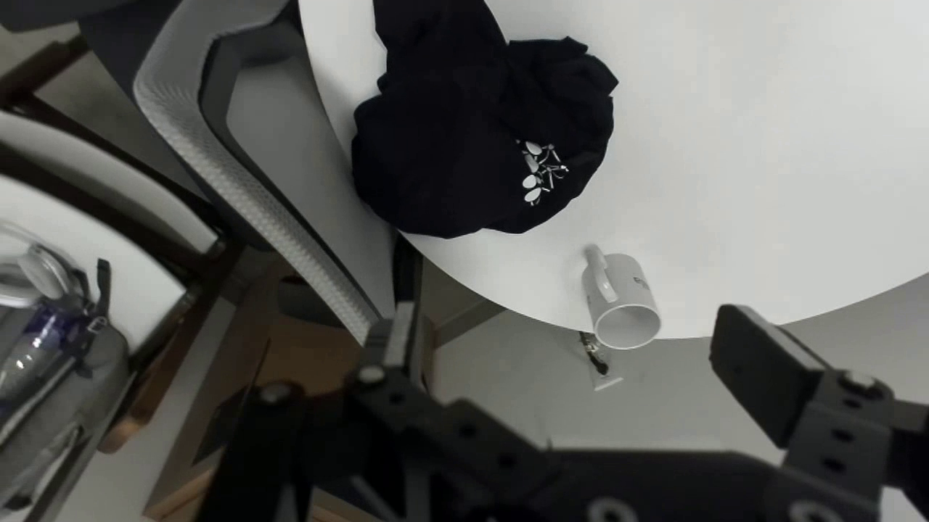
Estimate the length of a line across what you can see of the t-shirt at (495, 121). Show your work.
Physical size ~ 25.7 cm
Edge pixels: (355, 110), (613, 131)
Size in the image = sqrt((613 - 355)**2 + (131 - 110)**2) = 259 px
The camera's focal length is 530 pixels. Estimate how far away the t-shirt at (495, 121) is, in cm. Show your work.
Depth = focal length * physical size / size in the image = 530 * 25.7 / 259 = 52.6 cm
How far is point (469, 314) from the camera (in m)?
1.82
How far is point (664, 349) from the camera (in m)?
1.16
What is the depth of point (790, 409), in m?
0.13
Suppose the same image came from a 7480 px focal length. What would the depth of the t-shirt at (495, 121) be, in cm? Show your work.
Depth = focal length * physical size / size in the image = 7480 * 25.7 / 259 = 742.2 cm
